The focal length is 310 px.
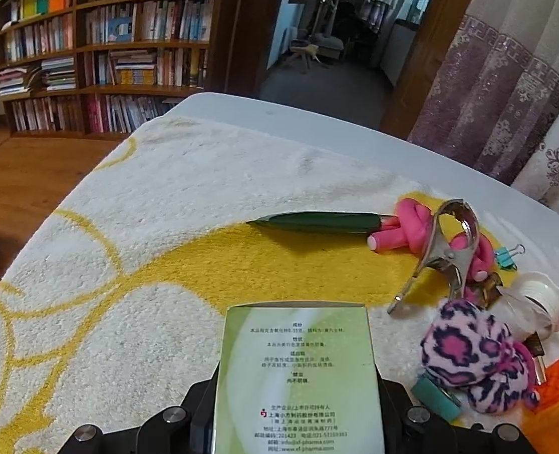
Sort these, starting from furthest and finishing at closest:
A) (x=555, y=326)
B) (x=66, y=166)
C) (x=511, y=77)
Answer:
1. (x=66, y=166)
2. (x=511, y=77)
3. (x=555, y=326)

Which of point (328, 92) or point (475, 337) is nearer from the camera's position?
point (475, 337)

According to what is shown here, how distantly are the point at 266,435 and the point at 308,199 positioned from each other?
0.217 m

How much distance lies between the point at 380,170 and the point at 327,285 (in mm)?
195

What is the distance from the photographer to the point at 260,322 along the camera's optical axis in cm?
8.6

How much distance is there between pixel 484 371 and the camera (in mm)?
124

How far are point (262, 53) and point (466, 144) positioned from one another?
1.262 metres

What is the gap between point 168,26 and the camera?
3.803ft

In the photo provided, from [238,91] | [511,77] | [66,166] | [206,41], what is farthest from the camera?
[238,91]

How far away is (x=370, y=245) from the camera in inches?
9.11

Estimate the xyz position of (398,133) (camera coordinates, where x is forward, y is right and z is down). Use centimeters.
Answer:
(121.9, 50.3, -41.7)

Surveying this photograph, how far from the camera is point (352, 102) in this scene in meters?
2.666

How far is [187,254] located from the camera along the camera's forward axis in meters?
0.195

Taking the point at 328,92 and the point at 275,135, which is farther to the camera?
the point at 328,92

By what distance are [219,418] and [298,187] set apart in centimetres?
22.8

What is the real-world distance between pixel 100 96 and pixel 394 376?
1.833 m

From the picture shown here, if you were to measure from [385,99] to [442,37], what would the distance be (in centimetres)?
238.7

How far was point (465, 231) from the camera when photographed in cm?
21.9

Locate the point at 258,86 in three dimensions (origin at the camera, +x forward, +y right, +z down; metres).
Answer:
(1.662, -0.127, -0.822)

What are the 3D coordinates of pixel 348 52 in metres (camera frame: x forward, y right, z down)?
(3.731, 0.906, -2.480)

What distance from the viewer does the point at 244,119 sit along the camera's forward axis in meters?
0.380

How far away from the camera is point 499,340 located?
130mm

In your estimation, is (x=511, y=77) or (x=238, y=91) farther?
(x=238, y=91)
